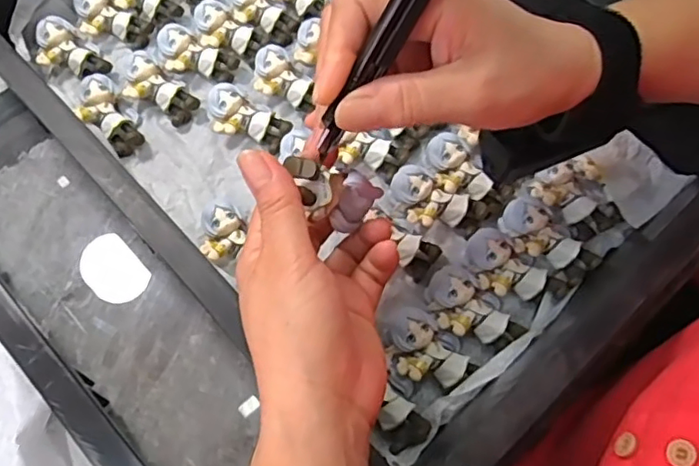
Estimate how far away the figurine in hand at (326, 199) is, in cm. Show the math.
Edges: (282, 162), (372, 207)
Real size ≈ 4.9 cm
Apparent size = √((372 - 282)² + (207 - 162)²) = 101 px
Focal length ≈ 600 px
Depth = focal length · real size / apparent size = 600 · 4.9 / 101 = 29.1 cm
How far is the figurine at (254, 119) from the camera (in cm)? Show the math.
Edges: (207, 97), (279, 144)
Real size ≈ 6.2 cm
Apparent size = √((279 - 207)² + (144 - 97)²) = 86 px
Depth = focal length · real size / apparent size = 600 · 6.2 / 86 = 43.3 cm
